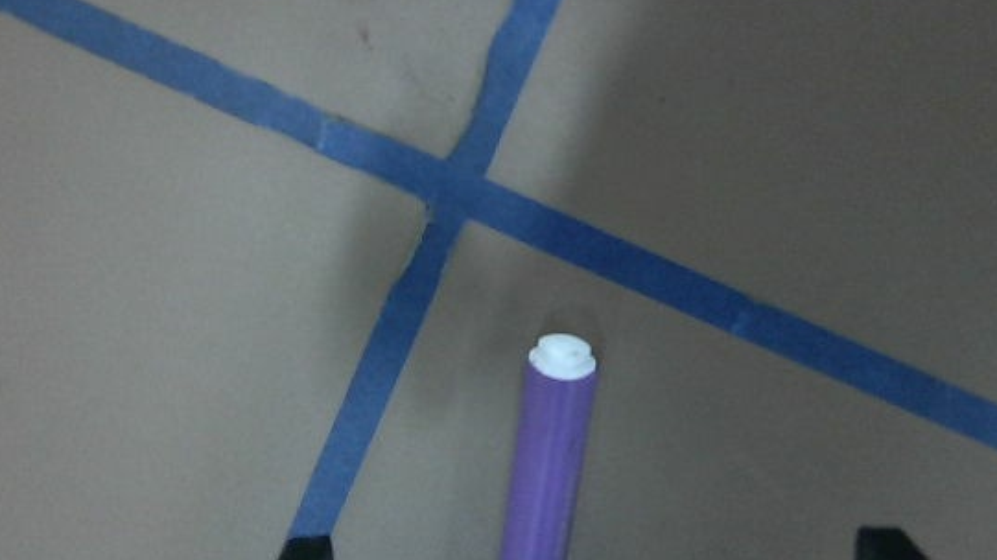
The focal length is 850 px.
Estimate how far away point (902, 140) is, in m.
0.18
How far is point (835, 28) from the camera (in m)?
0.18
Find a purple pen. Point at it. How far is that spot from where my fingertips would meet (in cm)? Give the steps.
Where the fingertips would meet: at (589, 551), depth ≈ 16.0 cm
Purple pen: at (561, 371), depth ≈ 18.6 cm
Ahead = object depth - fingertip depth = 18.6 - 16.0 = 2.6 cm
Right of the fingertips ≈ -0.4 cm
Down from the fingertips ≈ -3.0 cm
Distance = √(ahead² + right² + down²) = √(2.6² + (-0.4)² + (-3.0)²) = 4.0 cm
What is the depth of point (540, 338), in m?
0.20
